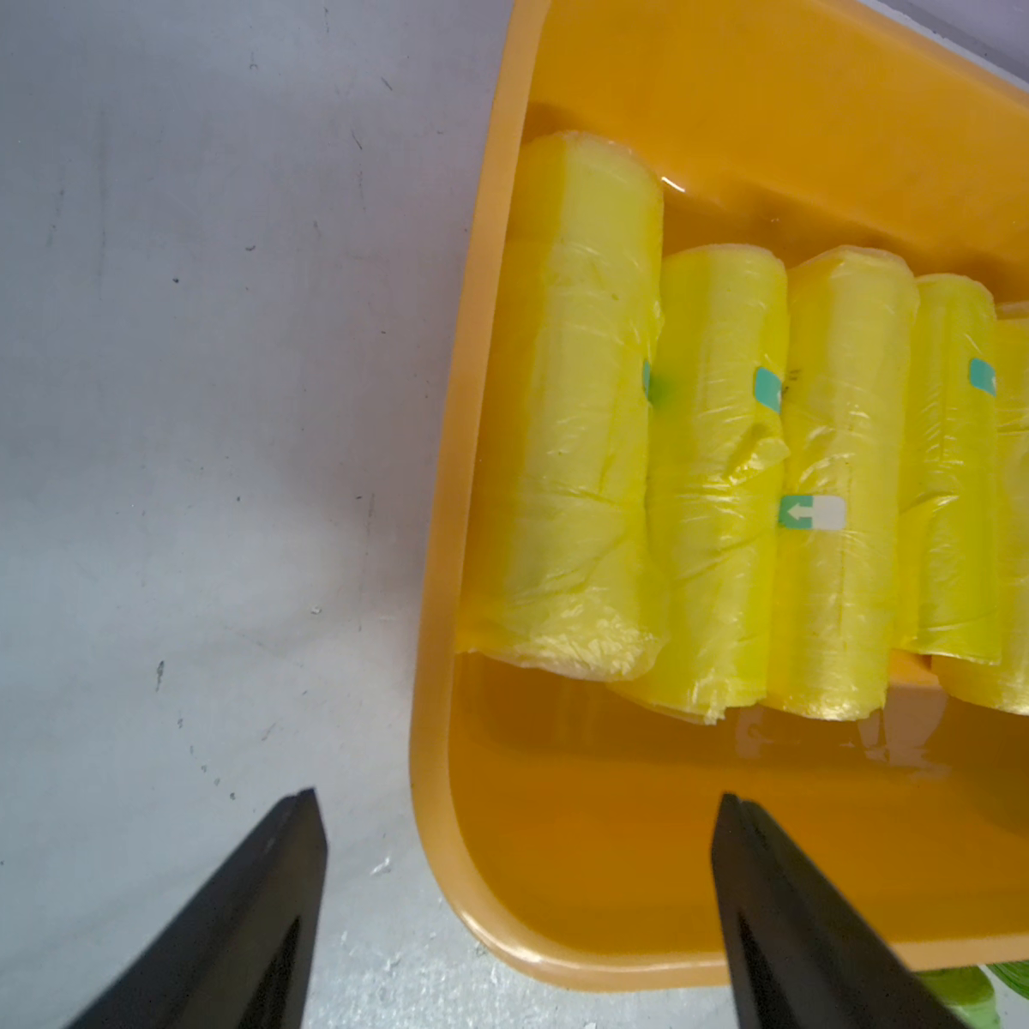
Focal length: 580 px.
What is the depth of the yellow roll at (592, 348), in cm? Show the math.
Physical size ≈ 13.4 cm
Edges: (555, 671), (616, 145)
Size in the image = √((616 − 555)² + (671 − 145)²) = 530 px
Distance = focal length × physical size ÷ size in the image = 580 × 13.4 ÷ 530 = 14.7 cm
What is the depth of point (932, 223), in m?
0.234
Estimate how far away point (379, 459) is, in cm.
18.4
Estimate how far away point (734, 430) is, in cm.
16.6
